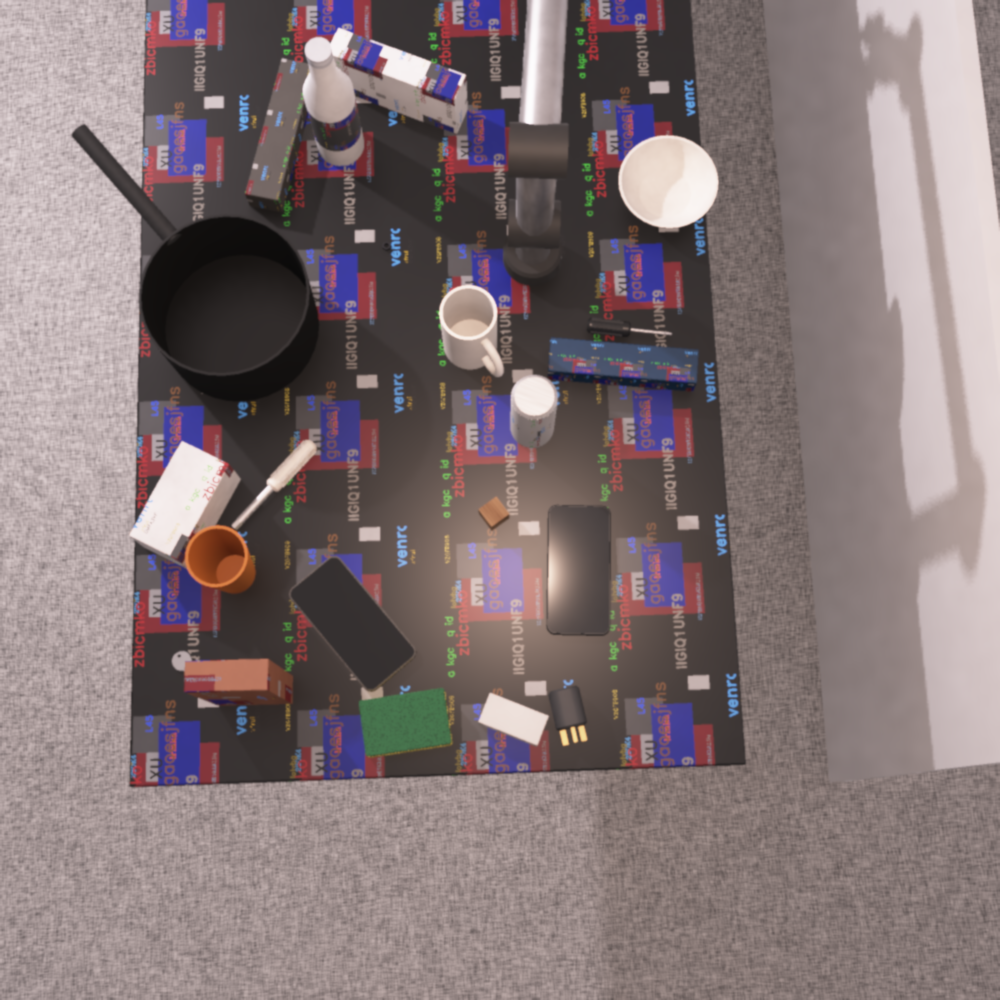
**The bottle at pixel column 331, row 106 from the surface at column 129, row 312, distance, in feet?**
3.4 feet.

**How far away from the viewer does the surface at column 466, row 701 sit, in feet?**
5.5 feet.

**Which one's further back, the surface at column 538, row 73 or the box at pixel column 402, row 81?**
The box at pixel column 402, row 81.

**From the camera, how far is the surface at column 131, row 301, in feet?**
8.6 feet.

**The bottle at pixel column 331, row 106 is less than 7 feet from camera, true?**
Yes.

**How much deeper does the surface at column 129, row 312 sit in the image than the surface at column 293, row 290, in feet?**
2.7 feet.

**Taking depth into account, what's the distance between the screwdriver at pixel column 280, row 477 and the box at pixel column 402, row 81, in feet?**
1.7 feet.

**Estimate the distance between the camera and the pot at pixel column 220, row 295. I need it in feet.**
5.9 feet.

